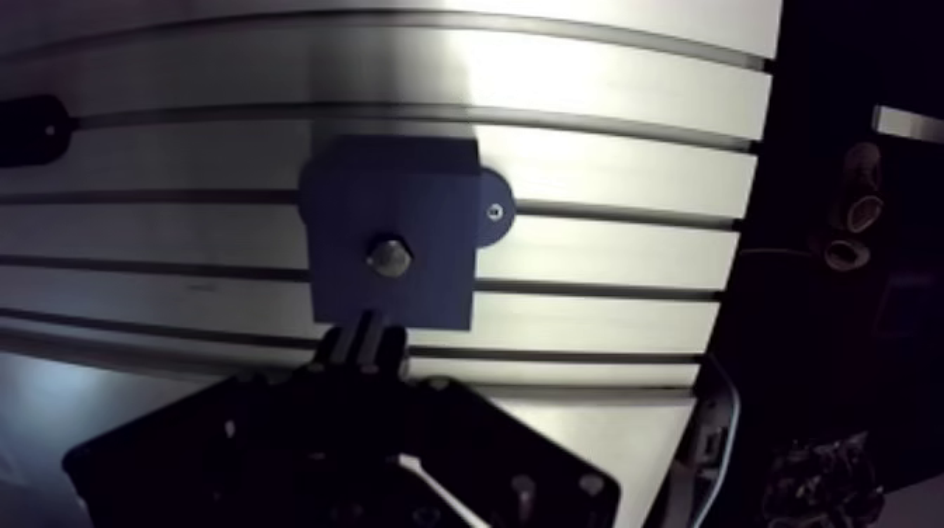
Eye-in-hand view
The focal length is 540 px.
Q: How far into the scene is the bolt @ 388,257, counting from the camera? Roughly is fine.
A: Its depth is about 23 centimeters.
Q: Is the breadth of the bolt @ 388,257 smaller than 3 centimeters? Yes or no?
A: yes
